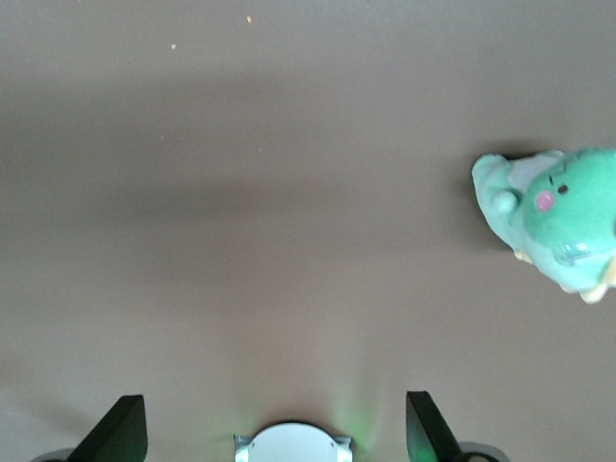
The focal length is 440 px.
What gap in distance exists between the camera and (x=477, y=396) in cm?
65.8

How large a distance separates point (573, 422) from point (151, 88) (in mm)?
764

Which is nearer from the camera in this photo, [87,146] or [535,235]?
[535,235]

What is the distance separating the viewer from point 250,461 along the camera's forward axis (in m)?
0.672

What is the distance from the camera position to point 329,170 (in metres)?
0.510

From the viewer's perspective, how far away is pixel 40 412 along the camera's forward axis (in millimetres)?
686

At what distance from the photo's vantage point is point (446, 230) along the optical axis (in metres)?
0.541

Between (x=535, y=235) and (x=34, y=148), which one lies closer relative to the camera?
(x=535, y=235)

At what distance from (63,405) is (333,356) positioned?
431 mm

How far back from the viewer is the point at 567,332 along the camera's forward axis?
605mm

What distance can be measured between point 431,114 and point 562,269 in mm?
207

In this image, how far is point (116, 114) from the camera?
0.484m

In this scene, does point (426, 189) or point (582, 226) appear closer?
point (582, 226)

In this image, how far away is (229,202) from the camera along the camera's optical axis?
0.528 meters

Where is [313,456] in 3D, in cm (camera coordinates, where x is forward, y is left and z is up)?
(64.7, -0.8, -33.5)

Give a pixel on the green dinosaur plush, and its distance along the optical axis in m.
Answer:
(570, 217), 0.357 m

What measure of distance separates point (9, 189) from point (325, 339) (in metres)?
0.439

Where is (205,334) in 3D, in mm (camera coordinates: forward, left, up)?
(613, 144, -144)
